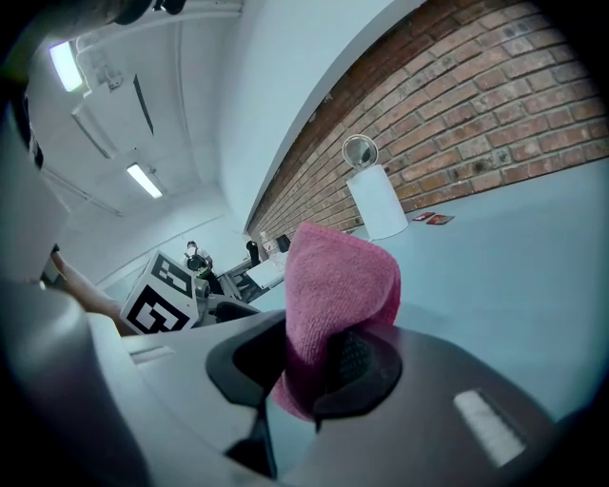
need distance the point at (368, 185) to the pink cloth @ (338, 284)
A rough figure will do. It comes to 16 inches.
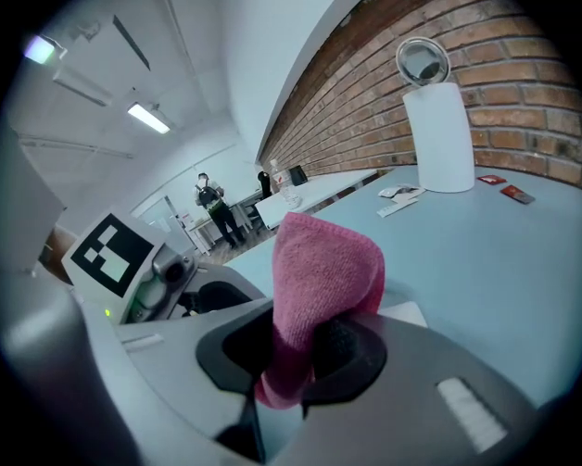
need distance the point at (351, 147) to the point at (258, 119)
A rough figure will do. It comes to 52 inches.
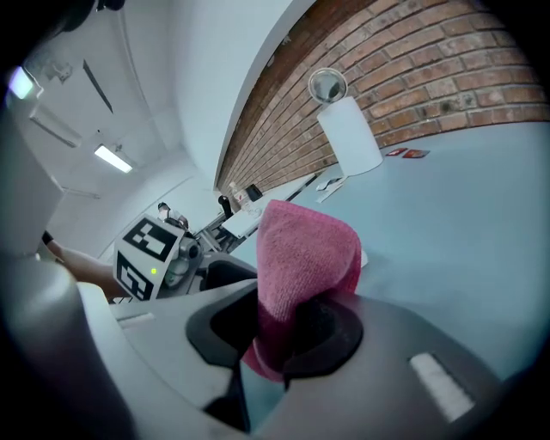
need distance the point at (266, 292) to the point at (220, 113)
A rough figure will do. It comes to 50 inches.
